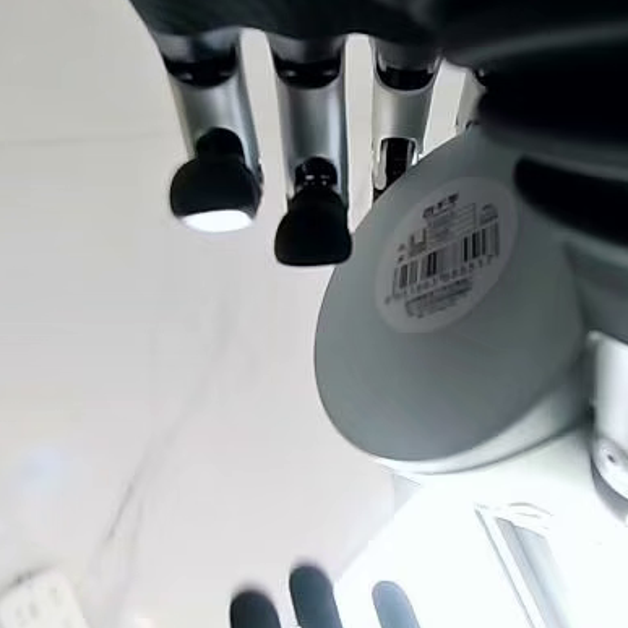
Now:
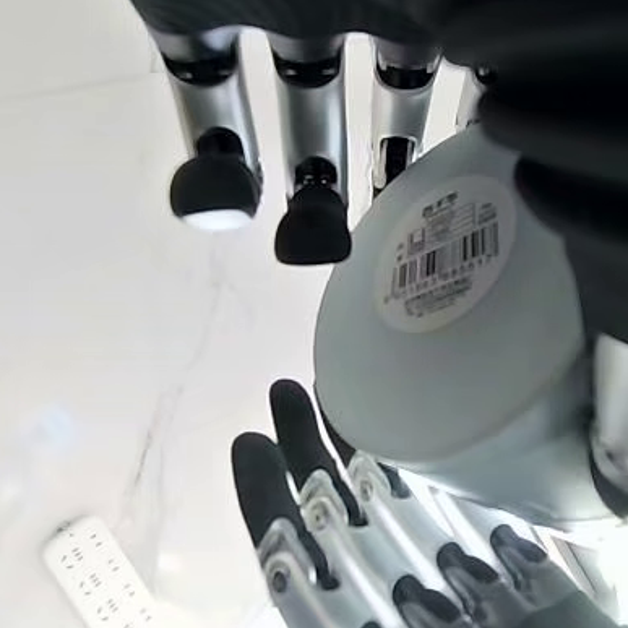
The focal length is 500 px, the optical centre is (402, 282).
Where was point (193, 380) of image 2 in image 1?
[185, 431]
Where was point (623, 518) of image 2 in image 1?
on the gripper
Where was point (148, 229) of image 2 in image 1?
[163, 273]
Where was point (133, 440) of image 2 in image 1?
[113, 490]
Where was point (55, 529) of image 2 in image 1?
[15, 580]
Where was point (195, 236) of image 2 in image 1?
[209, 283]
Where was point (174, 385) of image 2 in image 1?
[164, 434]
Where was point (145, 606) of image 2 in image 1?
out of view
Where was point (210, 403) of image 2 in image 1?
[198, 457]
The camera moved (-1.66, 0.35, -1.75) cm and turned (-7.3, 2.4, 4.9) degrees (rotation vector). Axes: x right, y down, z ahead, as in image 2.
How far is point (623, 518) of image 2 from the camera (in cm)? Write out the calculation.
In image 1: it moves with the camera, so can't triangulate
Estimated depth ≈ 10.0 cm
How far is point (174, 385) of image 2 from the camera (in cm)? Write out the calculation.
In image 1: (164, 434)
Lens distortion: small
Corrected for the turn = (164, 434) rotated by (7.3, -2.4, -4.9) degrees = (157, 389)
Shift in x = 157 - 174 = -17 px
Pixels from centre = 157 - 402 = -245 px
Depth = (focal length × move right - pixels from centre × move ahead) / shift = (500 × (-1.66) - (-245) × (-1.75)) / (-17) = (-830 - 428.75) / (-17) = -1258.75 / (-17) = 74.0 cm
